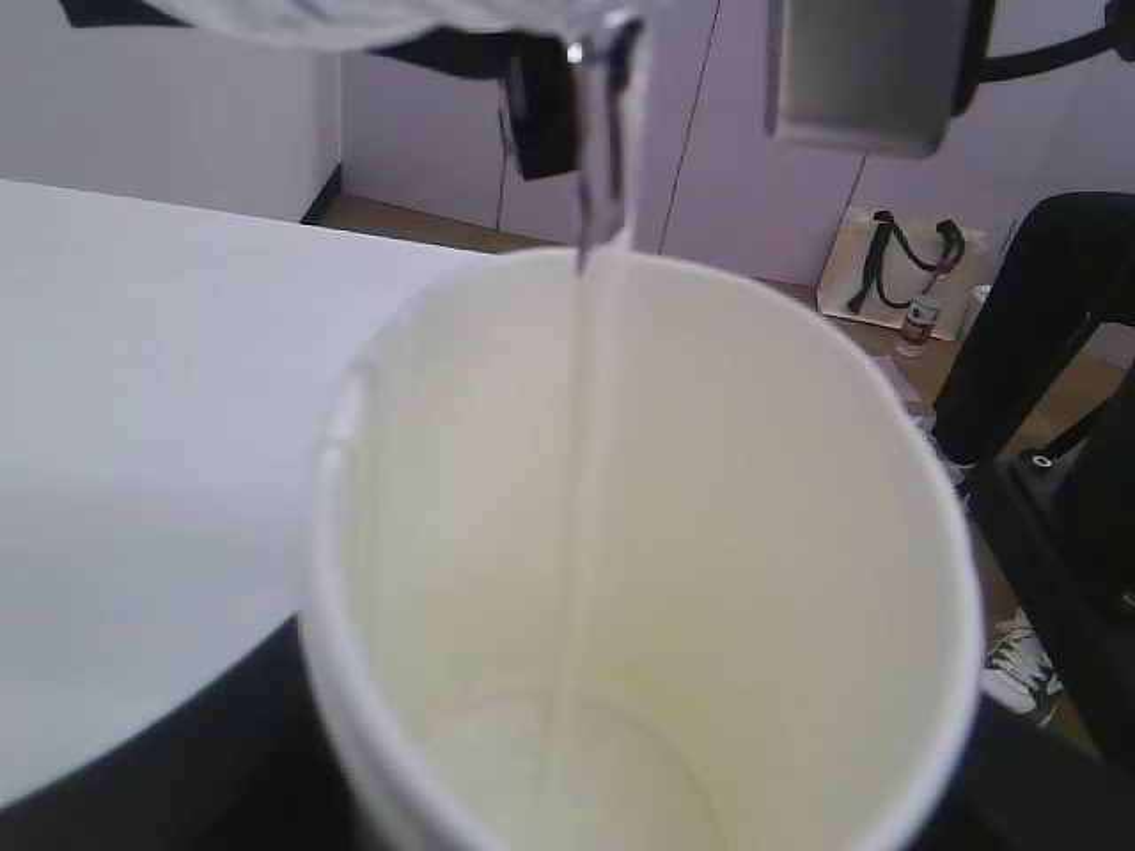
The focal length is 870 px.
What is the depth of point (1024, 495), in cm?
33.4
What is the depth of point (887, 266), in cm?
204.4
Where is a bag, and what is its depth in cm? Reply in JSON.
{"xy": [884, 257], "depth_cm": 203.5}
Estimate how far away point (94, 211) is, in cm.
45.3
